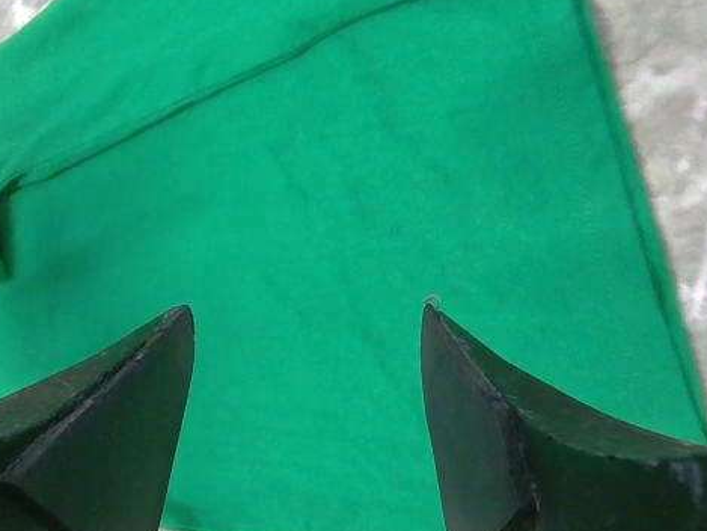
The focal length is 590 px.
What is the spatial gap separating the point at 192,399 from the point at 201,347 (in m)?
0.033

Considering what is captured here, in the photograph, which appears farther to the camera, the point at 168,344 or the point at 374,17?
the point at 374,17

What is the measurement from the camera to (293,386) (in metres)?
0.305

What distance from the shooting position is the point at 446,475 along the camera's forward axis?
11.6cm

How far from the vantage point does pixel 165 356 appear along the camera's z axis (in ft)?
0.401

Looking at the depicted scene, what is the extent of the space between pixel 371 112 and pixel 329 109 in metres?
0.022

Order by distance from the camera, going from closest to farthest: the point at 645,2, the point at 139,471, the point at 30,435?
1. the point at 30,435
2. the point at 139,471
3. the point at 645,2

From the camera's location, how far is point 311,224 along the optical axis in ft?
0.935

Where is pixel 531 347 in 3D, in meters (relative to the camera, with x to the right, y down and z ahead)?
(0.072, 0.033, 0.245)

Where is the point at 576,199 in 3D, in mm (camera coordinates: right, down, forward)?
(85, -25, 228)

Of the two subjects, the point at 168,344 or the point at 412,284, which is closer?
the point at 168,344

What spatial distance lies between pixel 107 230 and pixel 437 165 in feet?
0.697

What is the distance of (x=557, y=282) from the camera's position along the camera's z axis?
0.776ft

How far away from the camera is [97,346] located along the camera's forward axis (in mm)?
374

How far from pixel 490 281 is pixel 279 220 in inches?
4.23

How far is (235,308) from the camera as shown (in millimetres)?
315

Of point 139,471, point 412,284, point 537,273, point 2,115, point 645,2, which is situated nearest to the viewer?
point 139,471

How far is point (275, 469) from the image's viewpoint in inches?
12.55

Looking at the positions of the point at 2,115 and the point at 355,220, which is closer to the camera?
the point at 355,220

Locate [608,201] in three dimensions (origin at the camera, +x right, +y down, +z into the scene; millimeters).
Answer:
(95, -24, 223)

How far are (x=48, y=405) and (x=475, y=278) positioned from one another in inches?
7.61

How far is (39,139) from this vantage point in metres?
0.365

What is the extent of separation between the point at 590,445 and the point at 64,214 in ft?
1.229
